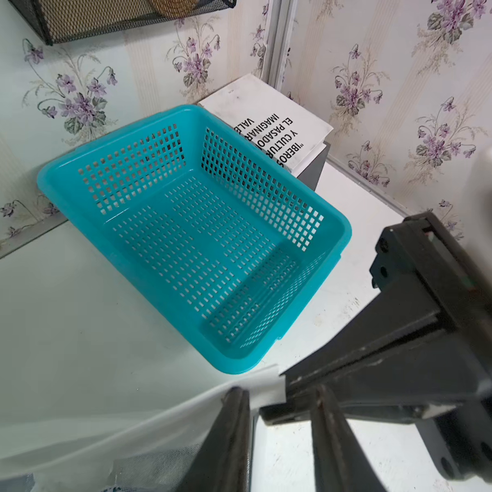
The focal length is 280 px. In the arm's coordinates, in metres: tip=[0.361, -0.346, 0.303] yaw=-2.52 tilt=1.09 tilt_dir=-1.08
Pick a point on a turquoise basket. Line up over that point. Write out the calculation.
Turquoise basket: at (226, 241)
Going straight down, the gripper lands at: (223, 433)
Gap right in the picture ≈ -0.026 m
Gap up in the picture ≈ 0.254 m
Picture right, in the arm's axes = (cos(yaw), sin(yaw)) = (cos(-2.52), sin(-2.52)) = (-0.813, -0.582)
Picture up, in the arm's axes = (-sin(yaw), cos(yaw)) = (0.582, -0.813)
Move = gap right * picture right + gap up * picture up = -0.026 * (-0.813, -0.582) + 0.254 * (0.582, -0.813) = (0.169, -0.191) m
Target = tip + move = (0.361, -0.346) + (0.169, -0.191) = (0.530, -0.537) m
Distance to move = sqrt(0.169^2 + (-0.191)^2) = 0.255 m
Lined up to begin with (within 0.02 m)? 0.255 >= 0.02, so no
